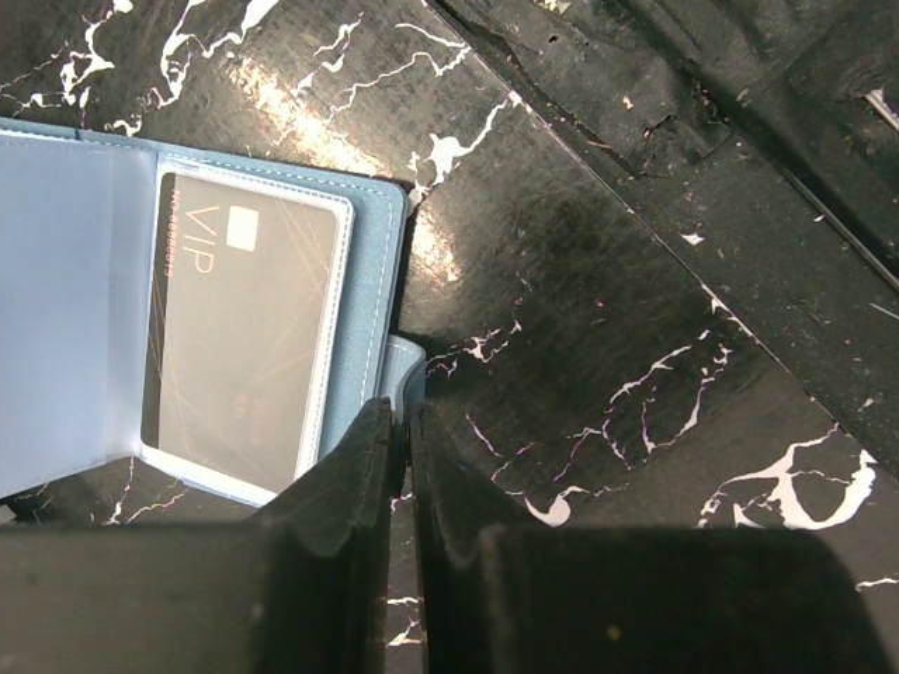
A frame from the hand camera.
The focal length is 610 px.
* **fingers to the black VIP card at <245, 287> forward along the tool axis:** 0.038 meters.
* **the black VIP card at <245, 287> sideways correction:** Left 0.044 meters.
